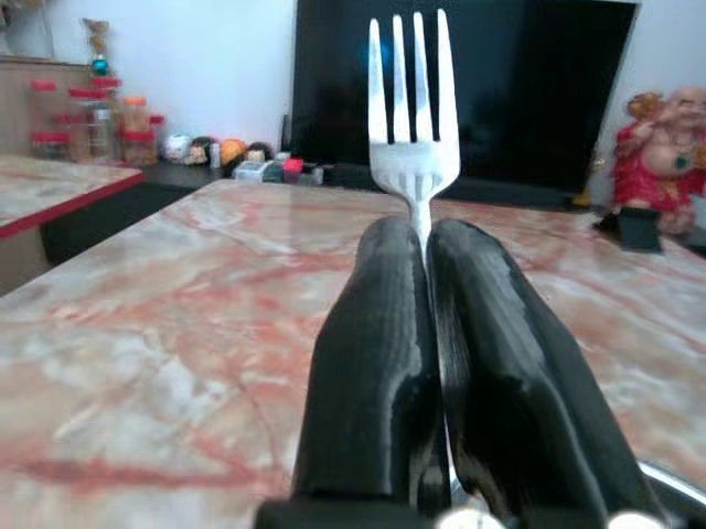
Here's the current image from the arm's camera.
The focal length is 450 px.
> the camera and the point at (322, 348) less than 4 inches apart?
Yes.
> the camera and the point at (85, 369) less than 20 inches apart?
Yes.
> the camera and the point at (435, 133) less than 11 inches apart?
Yes.
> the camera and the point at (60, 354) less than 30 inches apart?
Yes.
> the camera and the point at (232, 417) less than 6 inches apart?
No.
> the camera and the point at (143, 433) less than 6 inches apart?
No.
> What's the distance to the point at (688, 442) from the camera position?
12.2 inches.
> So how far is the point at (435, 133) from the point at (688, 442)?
12.8 inches.
